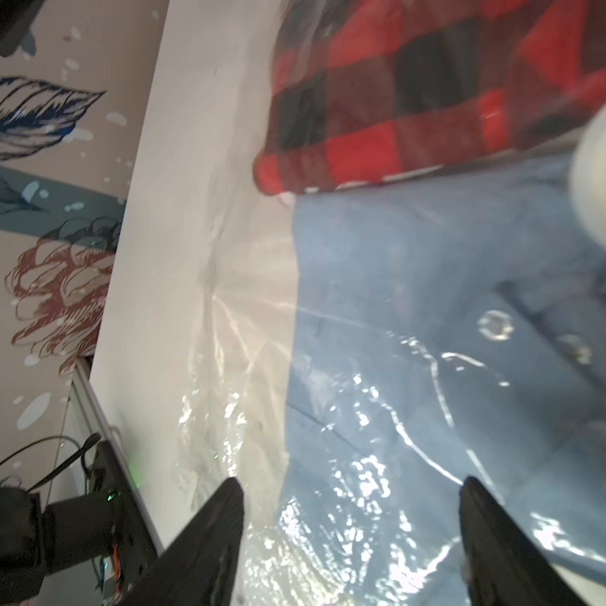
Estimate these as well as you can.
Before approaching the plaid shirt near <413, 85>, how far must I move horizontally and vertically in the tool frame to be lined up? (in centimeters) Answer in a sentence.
The in-plane displacement from the gripper axis to the plaid shirt near <413, 85> amounts to 2.9cm right and 10.0cm up.
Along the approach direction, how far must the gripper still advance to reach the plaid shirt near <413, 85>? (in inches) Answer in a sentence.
The forward offset of the plaid shirt near <413, 85> from the gripper's fingertips along the tool axis is 4.3in.
